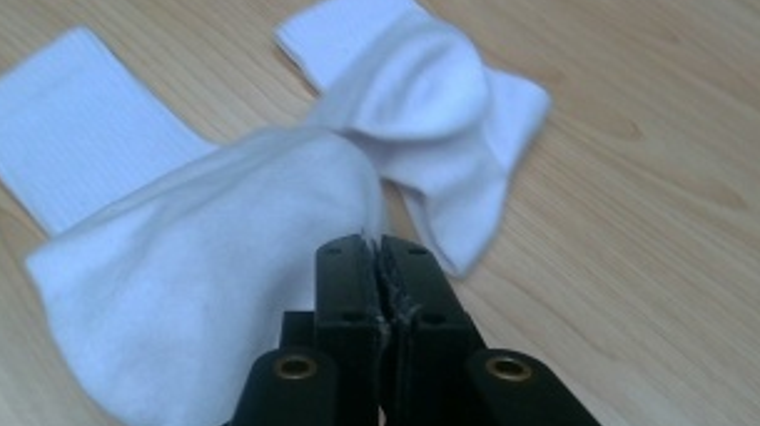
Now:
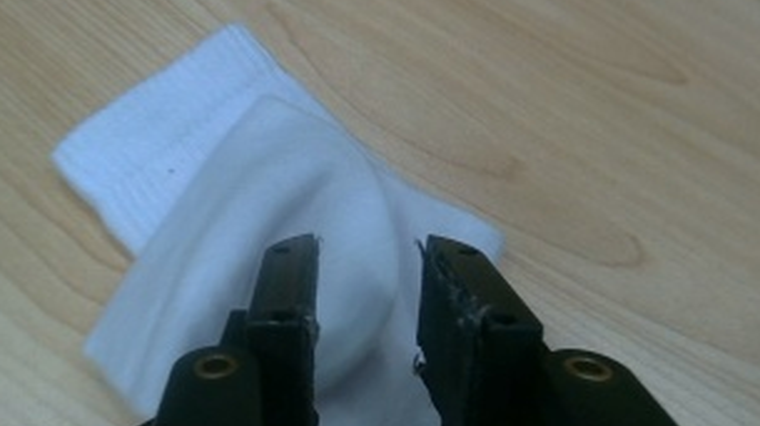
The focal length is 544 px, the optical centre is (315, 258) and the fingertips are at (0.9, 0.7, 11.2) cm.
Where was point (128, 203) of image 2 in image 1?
[319, 63]
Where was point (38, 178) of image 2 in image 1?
[259, 48]
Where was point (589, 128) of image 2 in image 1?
[610, 60]
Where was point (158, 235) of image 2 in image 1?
[336, 83]
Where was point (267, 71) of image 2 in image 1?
[406, 1]
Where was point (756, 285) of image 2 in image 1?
[709, 155]
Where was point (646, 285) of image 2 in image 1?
[638, 148]
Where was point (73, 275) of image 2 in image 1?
[280, 101]
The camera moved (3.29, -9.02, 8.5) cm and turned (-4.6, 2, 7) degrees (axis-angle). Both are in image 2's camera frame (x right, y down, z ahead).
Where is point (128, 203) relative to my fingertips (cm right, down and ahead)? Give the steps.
Same point in image 1: (319, 63)
Lens distortion: small
Without the rotation = (319, 63) rotated by (4.6, -2, -7) degrees = (273, 14)
Disparity in y = 14 − 203 = -189 px
Pixels from centre = 14 − 258 = -244 px
Depth = (focal length × move down − pixels from centre × move ahead) ÷ disparity = (544 × (-9.02) − (-244) × 8.5) ÷ (-189) = (-4906.88 − (-2074)) ÷ (-189) = -2832.88 ÷ (-189) = 15.0 cm
Right of the camera = (x − centre x) × depth ÷ focal length = (128 − 315) × 15.0 ÷ 544 = -5.2 cm
Down from the camera = (y − centre y) × depth ÷ focal length = (203 − 258) × 15.0 ÷ 544 = -1.5 cm
From the fingertips = (right, down, depth) − fingertips = (-5.2, -1.5, 15.0) − (0.9, 0.7, 11.2) = (-6.1, -2.2, 3.8) cm
Would closing now pinch that exact spot? no
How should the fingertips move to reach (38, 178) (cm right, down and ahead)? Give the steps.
Same point in image 1: (259, 48)
Lens distortion: small
Without the rotation = (259, 48) rotated by (4.6, -2, -7) degrees = (208, 5)
Disparity in y = 5 − 178 = -173 px
Pixels from centre = 5 − 258 = -253 px
Depth = (focal length × move down − pixels from centre × move ahead) ÷ disparity = (544 × (-9.02) − (-253) × 8.5) ÷ (-173) = (-4906.88 − (-2150.5)) ÷ (-173) = -2756.38 ÷ (-173) = 15.9 cm
Right of the camera = (x − centre x) × depth ÷ focal length = (38 − 315) × 15.9 ÷ 544 = -8.1 cm
Down from the camera = (y − centre y) × depth ÷ focal length = (178 − 258) × 15.9 ÷ 544 = -2.3 cm
From the fingertips = (right, down, depth) − fingertips = (-8.1, -2.3, 15.9) − (0.9, 0.7, 11.2) = (-9.0, -3.0, 4.7) cm
Would closing now pinch that exact spot? no
